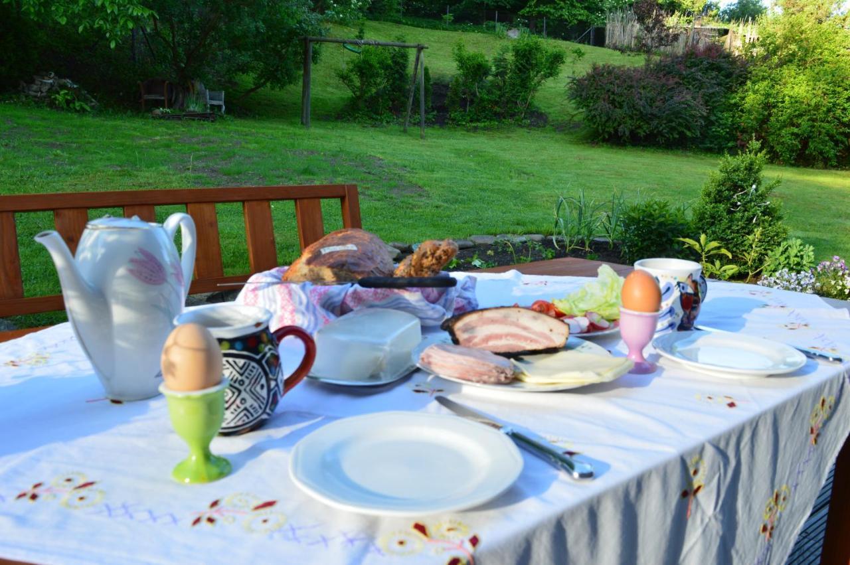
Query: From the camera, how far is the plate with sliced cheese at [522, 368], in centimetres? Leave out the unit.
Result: 95.6
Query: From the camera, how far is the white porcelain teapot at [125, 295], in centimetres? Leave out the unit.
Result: 87.7
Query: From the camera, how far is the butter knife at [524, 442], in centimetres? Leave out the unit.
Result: 81.7
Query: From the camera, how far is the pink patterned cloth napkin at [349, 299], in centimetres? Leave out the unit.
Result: 111.9
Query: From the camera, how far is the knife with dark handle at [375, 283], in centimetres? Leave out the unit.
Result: 101.4
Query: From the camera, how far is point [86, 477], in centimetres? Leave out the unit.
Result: 77.3
